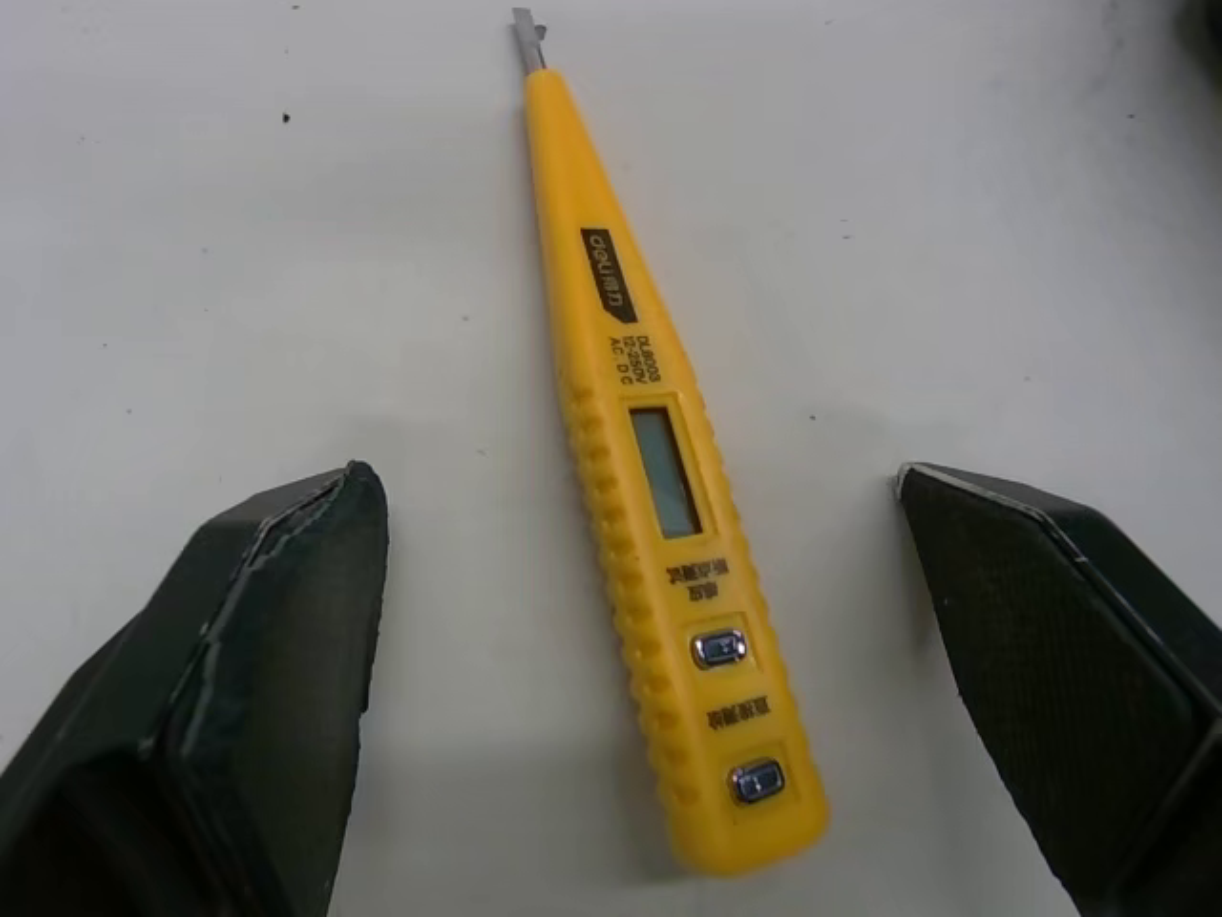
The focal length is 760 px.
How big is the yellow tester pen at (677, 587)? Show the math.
Physical size ≈ 10.4 cm
Opposite edges: (525, 93), (763, 865)
Size in pixels = √((763 - 525)² + (865 - 93)²) = 808 px
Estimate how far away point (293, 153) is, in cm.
10.7
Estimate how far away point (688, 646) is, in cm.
8.1
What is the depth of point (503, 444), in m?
0.10
